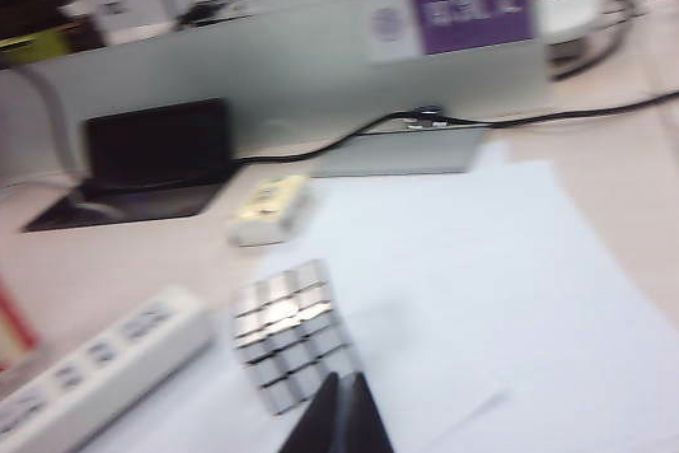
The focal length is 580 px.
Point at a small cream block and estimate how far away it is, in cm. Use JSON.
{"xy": [267, 210], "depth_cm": 53.6}
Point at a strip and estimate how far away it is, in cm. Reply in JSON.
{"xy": [93, 365], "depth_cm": 39.1}
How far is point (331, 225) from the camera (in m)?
0.537
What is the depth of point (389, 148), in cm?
64.1
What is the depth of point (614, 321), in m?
0.356
